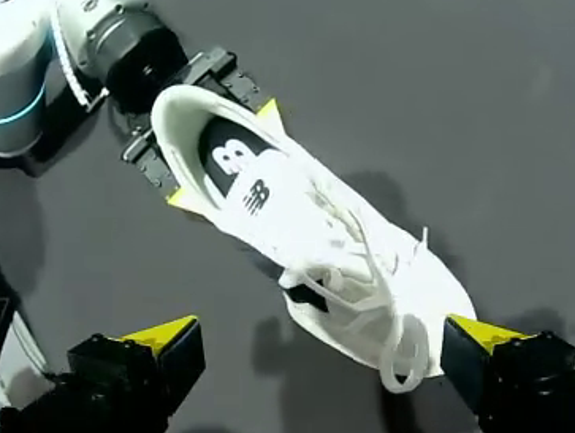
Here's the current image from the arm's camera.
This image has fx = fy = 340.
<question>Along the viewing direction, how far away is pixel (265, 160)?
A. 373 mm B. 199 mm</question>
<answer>B. 199 mm</answer>
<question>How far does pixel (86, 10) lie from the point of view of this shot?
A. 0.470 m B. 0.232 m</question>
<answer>B. 0.232 m</answer>
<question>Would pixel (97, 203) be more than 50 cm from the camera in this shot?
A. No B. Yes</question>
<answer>A. No</answer>
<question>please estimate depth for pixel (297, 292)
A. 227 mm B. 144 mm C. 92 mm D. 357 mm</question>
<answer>A. 227 mm</answer>
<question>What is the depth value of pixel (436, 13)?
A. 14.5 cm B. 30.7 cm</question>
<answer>B. 30.7 cm</answer>
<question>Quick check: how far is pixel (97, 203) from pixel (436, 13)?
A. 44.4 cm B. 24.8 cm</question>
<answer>A. 44.4 cm</answer>
